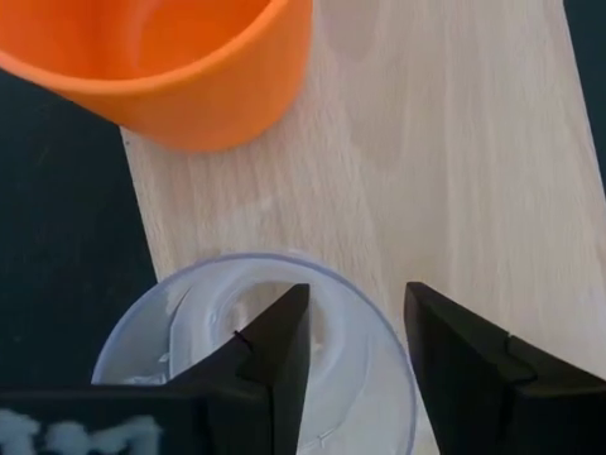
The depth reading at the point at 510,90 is seventeen centimetres.
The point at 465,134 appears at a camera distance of seventeen centimetres.
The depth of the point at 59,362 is eighteen centimetres.
